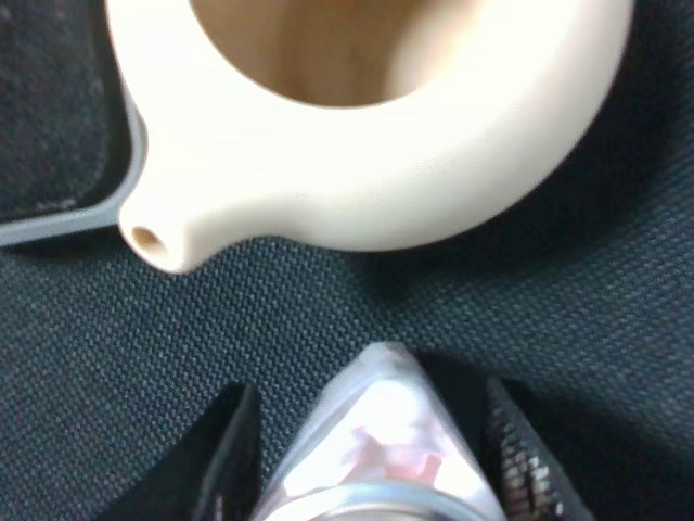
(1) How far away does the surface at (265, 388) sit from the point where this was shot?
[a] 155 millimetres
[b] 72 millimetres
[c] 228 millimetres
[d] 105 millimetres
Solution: a
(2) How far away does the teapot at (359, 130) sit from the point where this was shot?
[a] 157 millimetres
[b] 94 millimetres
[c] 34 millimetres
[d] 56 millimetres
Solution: b
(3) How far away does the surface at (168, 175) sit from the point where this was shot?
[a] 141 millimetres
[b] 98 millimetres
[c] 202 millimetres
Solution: b
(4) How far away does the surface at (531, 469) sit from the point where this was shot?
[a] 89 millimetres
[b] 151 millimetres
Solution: a
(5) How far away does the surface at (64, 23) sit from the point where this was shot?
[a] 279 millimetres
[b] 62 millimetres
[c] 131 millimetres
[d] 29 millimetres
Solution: c
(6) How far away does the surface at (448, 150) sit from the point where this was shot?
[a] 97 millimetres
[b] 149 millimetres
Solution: a
